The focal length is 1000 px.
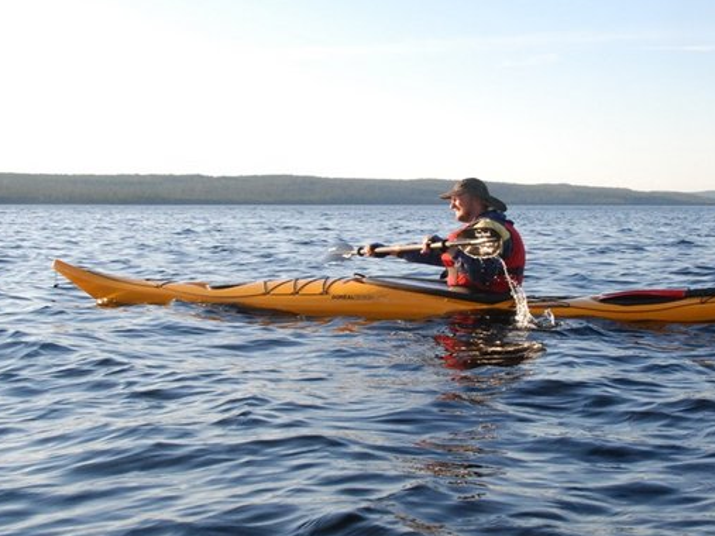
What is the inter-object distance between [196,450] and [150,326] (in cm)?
539

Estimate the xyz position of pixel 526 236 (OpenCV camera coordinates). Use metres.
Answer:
(6.69, -1.25, 39.36)

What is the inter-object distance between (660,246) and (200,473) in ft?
87.1

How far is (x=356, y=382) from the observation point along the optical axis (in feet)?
26.2

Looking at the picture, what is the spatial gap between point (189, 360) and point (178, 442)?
295cm

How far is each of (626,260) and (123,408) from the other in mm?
17871

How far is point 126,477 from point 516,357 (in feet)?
14.1

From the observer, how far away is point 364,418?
6780 millimetres

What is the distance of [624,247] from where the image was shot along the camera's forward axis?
29.3 metres

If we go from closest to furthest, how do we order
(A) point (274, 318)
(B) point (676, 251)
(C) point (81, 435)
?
1. (C) point (81, 435)
2. (A) point (274, 318)
3. (B) point (676, 251)

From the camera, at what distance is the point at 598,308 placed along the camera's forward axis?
424 inches

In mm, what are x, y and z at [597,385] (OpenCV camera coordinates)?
(1856, 912, 7672)

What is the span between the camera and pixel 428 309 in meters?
11.1

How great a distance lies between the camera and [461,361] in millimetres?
8725

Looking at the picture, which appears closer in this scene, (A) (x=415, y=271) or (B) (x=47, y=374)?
(B) (x=47, y=374)

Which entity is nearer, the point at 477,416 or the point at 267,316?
the point at 477,416

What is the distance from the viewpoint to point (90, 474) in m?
5.60

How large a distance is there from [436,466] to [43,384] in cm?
398

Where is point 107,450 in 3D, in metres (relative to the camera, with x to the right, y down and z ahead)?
(-1.49, 1.09, 6.08)

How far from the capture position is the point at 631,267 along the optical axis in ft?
68.0

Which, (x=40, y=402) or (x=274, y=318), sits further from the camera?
(x=274, y=318)

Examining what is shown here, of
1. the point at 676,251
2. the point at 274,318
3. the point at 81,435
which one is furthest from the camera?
the point at 676,251

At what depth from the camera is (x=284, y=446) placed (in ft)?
19.9
